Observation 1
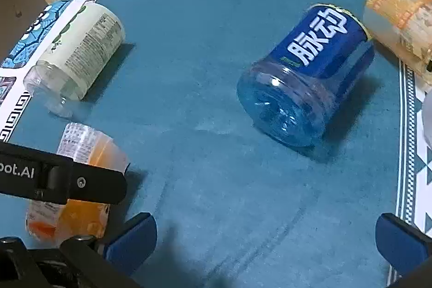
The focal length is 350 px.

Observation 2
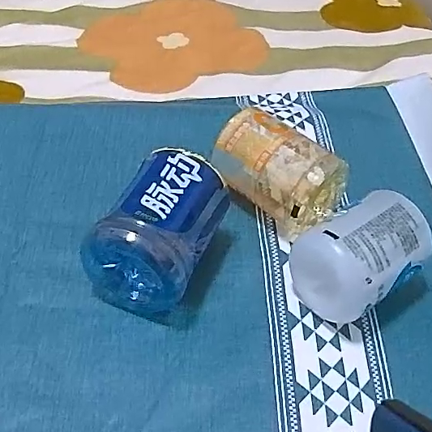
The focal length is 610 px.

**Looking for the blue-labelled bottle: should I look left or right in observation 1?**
right

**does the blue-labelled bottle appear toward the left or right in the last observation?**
left

